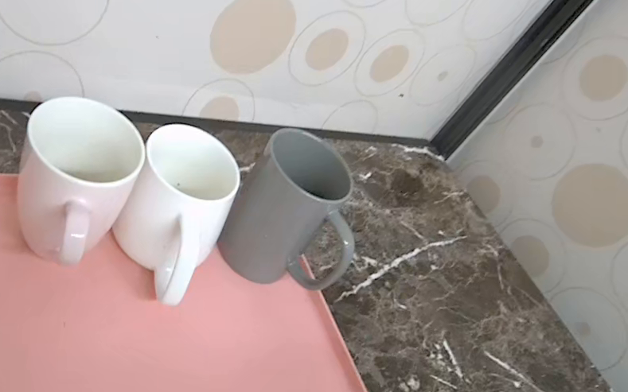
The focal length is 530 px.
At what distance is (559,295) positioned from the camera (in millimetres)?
816

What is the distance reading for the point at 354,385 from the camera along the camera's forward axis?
0.472m

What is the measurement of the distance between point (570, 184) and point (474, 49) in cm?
21.8

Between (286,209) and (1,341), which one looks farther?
(286,209)

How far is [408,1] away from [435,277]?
0.312 meters

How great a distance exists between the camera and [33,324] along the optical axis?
352mm

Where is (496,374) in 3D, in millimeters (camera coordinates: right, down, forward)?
(182, 174, 598)

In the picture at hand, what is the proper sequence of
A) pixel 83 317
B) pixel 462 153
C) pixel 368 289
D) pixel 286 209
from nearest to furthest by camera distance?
pixel 83 317 → pixel 286 209 → pixel 368 289 → pixel 462 153

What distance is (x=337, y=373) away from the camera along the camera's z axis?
18.77 inches

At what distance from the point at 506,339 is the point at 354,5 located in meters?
0.396

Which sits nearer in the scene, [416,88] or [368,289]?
[368,289]

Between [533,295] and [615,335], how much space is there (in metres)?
0.124

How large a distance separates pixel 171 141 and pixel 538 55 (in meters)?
0.601

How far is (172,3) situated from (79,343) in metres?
0.324

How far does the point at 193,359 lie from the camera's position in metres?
0.406

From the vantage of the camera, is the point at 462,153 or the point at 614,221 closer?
the point at 614,221

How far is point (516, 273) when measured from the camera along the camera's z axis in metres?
0.752

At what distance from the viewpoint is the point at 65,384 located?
1.116ft

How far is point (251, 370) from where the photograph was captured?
16.91 inches

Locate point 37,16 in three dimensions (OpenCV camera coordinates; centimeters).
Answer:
(-25.9, -15.7, 45.8)

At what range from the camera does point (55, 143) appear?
35.6 centimetres

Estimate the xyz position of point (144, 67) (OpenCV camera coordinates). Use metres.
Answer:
(-0.188, -0.131, 0.558)

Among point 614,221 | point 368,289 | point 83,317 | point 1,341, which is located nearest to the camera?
point 1,341
